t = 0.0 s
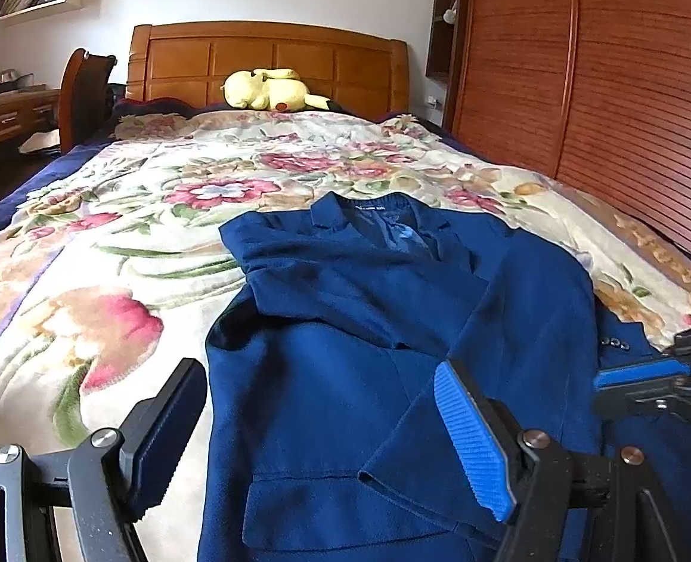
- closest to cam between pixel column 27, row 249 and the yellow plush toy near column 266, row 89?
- Pixel column 27, row 249 sits closer.
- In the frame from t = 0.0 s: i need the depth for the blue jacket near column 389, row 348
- Around 28.5 cm.
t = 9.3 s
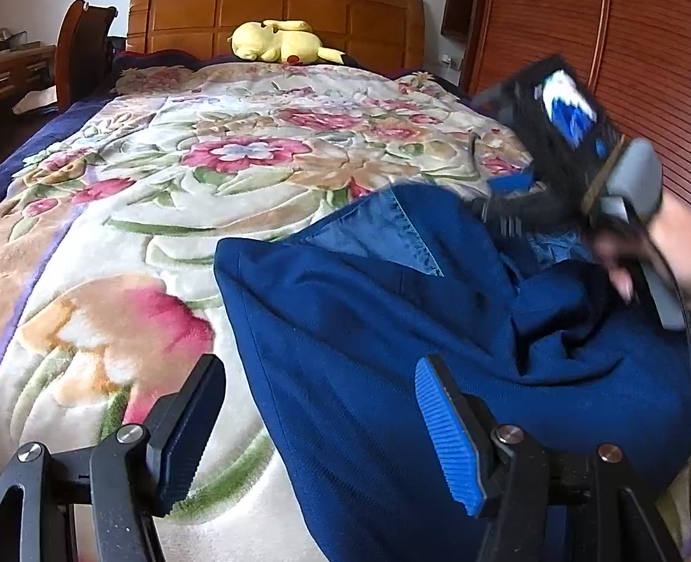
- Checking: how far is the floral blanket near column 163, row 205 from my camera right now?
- 37.4 cm, roughly.
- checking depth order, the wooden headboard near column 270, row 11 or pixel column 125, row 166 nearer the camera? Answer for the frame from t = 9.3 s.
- Pixel column 125, row 166 is closest.
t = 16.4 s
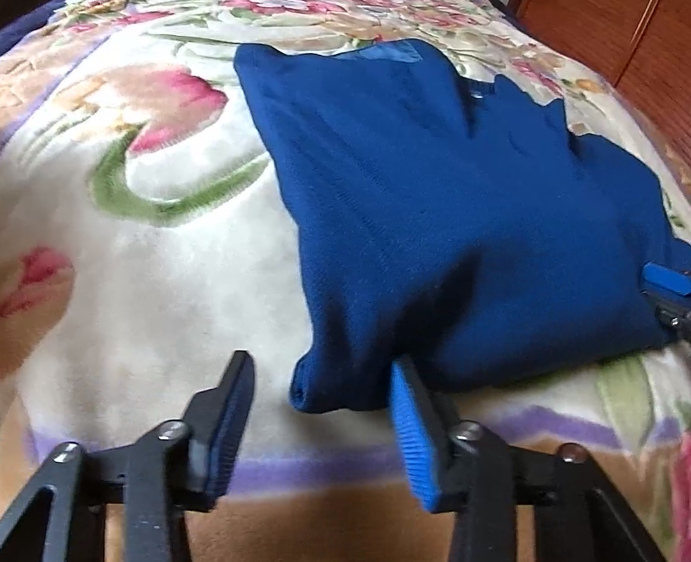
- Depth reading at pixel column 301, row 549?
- Roughly 9.6 cm.
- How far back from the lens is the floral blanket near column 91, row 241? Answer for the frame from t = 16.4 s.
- Close to 14.6 cm.
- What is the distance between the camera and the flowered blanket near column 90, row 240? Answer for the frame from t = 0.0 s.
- Its depth is about 39.8 cm.
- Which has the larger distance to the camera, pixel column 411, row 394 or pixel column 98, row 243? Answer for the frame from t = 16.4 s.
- That's pixel column 98, row 243.
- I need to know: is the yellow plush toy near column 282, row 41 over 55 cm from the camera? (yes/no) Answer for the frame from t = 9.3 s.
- yes
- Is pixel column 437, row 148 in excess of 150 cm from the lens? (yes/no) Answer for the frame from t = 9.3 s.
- no
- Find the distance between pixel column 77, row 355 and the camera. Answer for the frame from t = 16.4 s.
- Approximately 11.2 cm.
